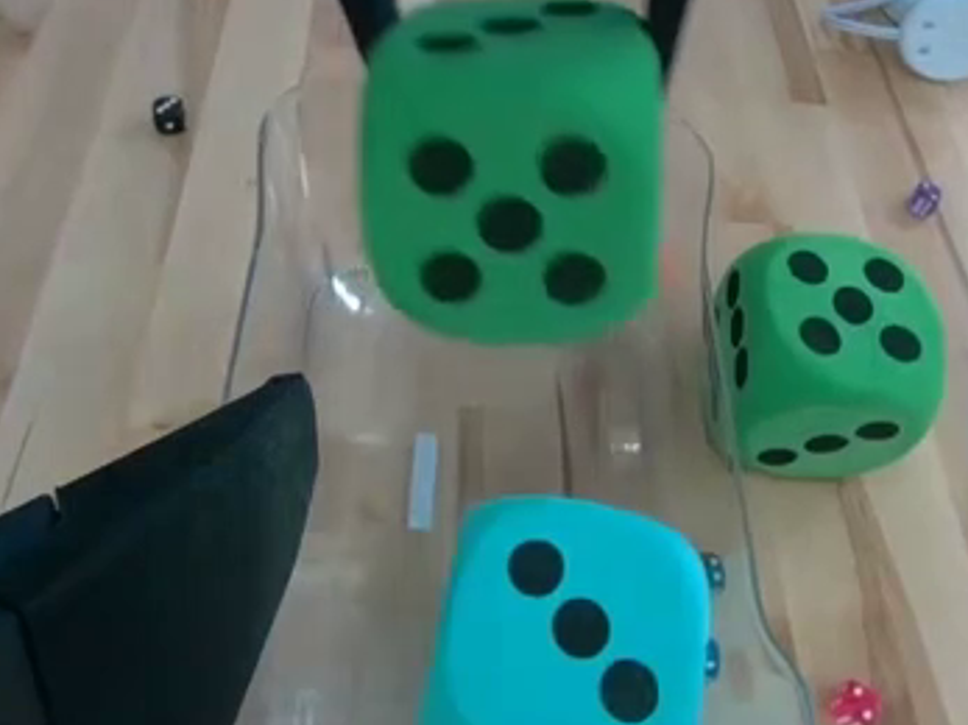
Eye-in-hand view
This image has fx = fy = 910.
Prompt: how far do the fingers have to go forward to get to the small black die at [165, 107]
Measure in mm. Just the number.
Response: 345

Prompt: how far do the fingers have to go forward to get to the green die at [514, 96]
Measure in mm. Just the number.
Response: 123

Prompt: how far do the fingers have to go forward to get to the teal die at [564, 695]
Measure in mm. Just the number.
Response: 97

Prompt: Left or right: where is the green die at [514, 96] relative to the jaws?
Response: left

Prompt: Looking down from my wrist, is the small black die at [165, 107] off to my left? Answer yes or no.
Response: yes

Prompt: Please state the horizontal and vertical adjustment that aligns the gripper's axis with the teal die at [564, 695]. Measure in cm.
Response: left by 1.6 and down by 14.0

